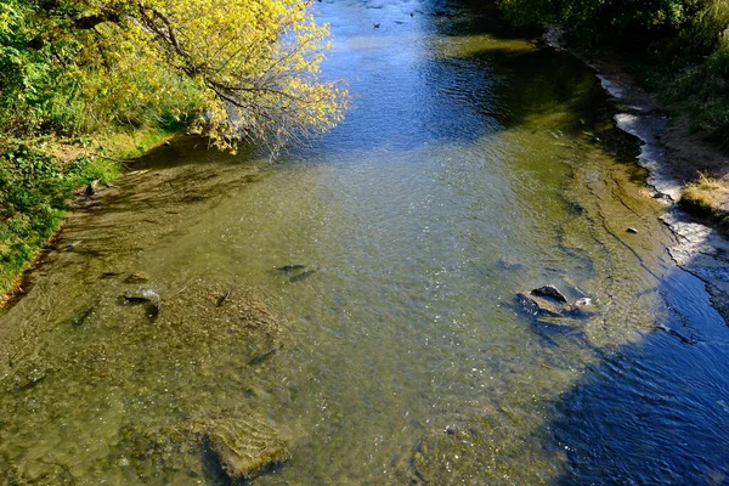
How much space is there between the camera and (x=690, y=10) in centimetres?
2992

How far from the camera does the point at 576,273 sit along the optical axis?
1586 cm

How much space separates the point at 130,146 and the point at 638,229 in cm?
2058

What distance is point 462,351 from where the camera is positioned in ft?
43.6

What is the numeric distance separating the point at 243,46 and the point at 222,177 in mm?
6319

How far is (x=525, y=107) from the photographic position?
28078 millimetres

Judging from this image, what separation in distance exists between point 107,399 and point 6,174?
25.5 feet

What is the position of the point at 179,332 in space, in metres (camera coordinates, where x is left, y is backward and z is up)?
(4.89, -13.83, -2.36)

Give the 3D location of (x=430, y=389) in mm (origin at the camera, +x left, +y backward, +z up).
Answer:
(-1554, -12289, -3435)

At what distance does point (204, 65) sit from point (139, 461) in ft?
35.8

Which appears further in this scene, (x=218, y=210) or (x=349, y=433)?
(x=218, y=210)

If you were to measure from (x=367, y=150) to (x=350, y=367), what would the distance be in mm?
12854

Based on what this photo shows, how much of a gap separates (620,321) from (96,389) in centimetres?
1333

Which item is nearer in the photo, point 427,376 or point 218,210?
point 427,376

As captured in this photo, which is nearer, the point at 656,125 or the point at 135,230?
the point at 135,230

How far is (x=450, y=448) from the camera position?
10.9m

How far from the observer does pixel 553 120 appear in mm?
26562

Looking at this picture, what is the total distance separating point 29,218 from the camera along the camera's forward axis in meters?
16.9

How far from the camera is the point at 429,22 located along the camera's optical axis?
44781mm

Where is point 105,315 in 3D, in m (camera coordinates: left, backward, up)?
(7.09, -14.32, -1.98)

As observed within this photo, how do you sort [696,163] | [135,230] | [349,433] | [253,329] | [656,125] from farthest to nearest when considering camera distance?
1. [656,125]
2. [696,163]
3. [135,230]
4. [253,329]
5. [349,433]

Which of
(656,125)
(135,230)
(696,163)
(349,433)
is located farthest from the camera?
(656,125)

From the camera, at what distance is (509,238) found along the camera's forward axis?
17531 millimetres
